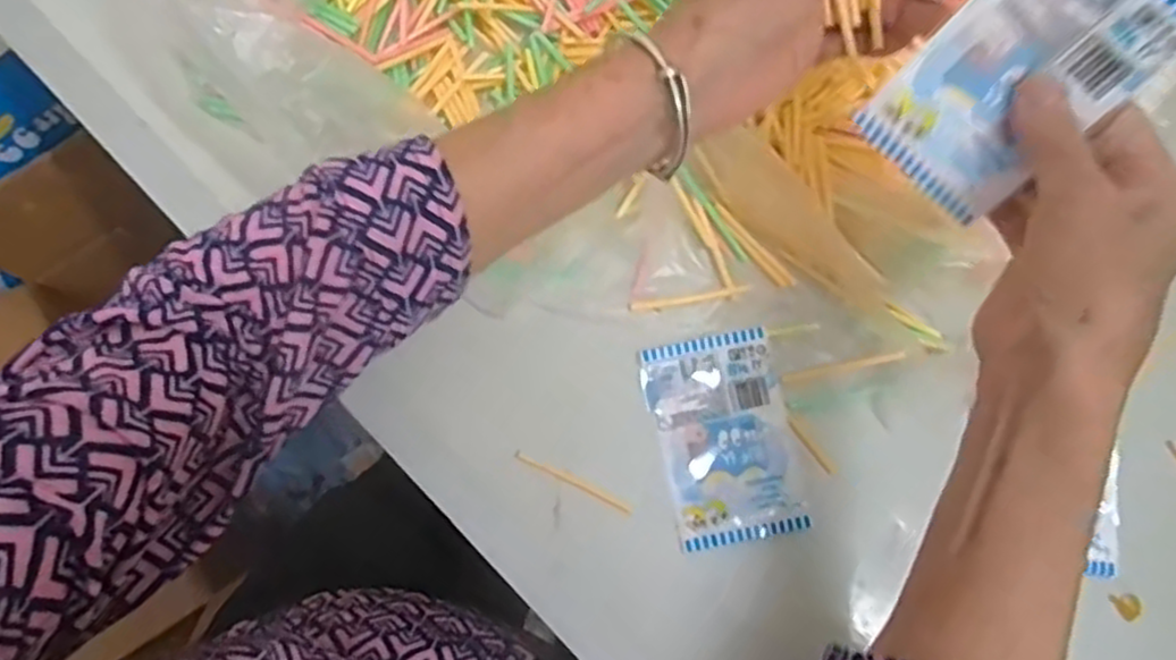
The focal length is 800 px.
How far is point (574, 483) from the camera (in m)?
0.400
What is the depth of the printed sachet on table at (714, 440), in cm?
40.6
